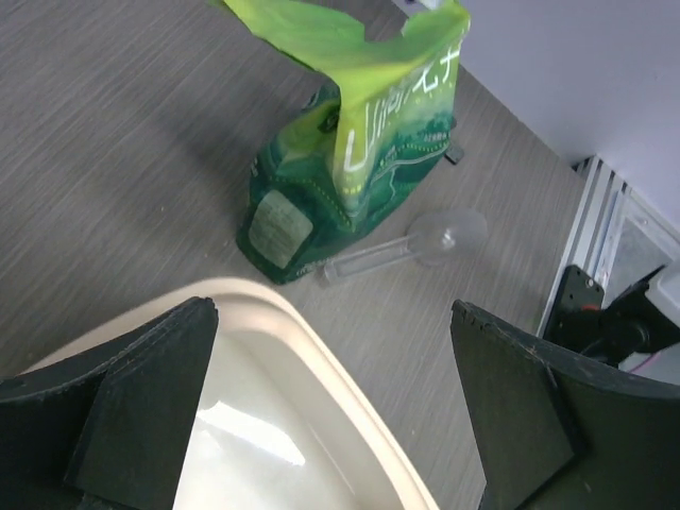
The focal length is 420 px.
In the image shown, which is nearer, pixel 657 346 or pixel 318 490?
pixel 318 490

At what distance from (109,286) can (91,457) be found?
0.314 meters

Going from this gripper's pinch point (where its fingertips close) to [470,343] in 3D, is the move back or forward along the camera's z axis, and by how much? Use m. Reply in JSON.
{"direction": "back", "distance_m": 0.022}

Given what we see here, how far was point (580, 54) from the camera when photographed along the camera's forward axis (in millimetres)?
557

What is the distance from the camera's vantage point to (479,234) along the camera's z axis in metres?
0.526

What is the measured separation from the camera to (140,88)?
15.68 inches

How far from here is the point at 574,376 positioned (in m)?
0.077

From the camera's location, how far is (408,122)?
1.073 ft

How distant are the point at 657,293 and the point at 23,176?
577 mm

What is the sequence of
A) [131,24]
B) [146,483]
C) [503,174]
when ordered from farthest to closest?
[503,174]
[131,24]
[146,483]

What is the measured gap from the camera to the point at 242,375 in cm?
37.4

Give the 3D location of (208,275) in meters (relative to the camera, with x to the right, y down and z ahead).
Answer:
(-0.122, 0.017, 0.384)

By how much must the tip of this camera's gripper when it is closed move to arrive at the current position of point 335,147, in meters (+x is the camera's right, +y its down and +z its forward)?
(0.000, -0.083, 0.096)

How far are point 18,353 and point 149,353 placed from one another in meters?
0.301

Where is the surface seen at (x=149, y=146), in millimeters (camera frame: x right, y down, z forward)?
(-180, -104, 389)

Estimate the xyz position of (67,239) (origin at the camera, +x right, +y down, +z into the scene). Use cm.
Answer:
(-22.8, -1.5, 34.5)

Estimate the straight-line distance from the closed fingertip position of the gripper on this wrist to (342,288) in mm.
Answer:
286

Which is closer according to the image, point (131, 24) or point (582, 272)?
point (131, 24)

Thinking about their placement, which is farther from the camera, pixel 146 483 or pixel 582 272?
pixel 582 272

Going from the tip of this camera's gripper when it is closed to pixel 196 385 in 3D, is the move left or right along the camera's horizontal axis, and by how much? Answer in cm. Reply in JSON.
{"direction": "left", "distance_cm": 4.2}

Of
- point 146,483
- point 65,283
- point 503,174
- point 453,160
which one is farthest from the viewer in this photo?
point 503,174

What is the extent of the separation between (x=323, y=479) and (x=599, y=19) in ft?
2.037

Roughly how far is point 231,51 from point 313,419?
0.387 meters

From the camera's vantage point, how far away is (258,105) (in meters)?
0.445

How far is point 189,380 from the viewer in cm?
12.3

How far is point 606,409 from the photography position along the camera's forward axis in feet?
0.210

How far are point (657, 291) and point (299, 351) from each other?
35.6 centimetres
